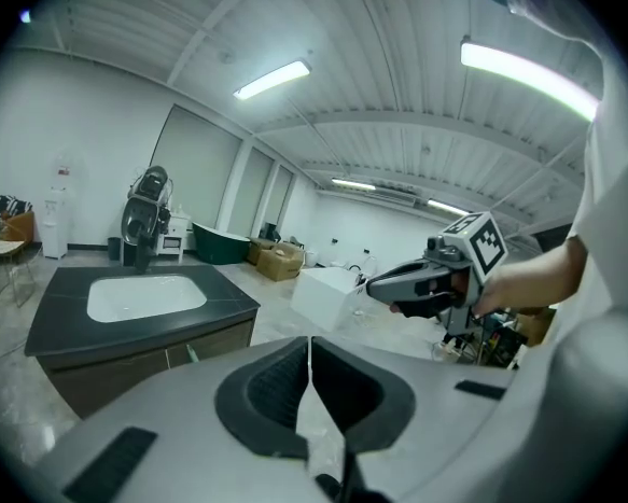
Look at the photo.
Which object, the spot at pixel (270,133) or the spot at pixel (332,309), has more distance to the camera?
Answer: The spot at pixel (270,133)
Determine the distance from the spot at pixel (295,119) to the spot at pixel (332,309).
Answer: 3.02 metres
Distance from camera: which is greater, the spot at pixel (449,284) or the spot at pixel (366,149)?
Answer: The spot at pixel (366,149)
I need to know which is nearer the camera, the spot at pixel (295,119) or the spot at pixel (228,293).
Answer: The spot at pixel (228,293)
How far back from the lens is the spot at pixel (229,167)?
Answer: 2.86 metres
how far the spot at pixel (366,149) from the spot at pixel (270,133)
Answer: 1.81 metres
